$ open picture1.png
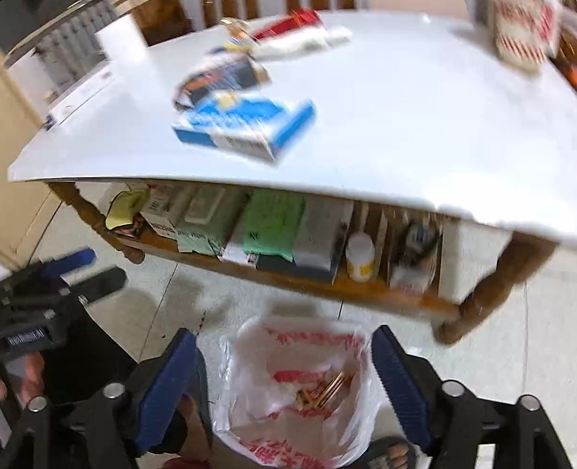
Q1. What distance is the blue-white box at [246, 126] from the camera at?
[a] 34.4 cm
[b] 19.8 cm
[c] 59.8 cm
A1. b

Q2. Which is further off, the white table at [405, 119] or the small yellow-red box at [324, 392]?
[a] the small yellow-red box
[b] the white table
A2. a

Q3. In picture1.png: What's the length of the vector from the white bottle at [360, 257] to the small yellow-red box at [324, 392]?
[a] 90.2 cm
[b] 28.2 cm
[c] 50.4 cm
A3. b

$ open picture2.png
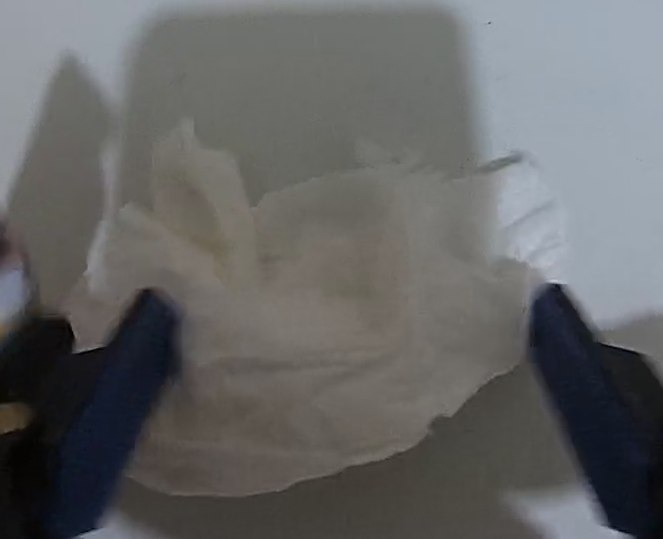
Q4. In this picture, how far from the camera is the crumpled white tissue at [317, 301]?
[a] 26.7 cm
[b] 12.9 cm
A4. b

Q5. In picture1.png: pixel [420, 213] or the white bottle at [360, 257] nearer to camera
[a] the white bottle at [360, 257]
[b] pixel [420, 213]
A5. b

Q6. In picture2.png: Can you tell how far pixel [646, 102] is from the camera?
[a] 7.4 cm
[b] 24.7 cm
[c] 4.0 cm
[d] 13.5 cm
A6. d

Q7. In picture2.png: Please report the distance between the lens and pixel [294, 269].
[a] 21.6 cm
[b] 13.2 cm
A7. b

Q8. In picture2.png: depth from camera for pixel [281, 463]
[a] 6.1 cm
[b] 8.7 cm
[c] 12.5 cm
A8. c

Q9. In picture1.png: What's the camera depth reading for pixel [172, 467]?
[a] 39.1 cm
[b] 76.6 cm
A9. a

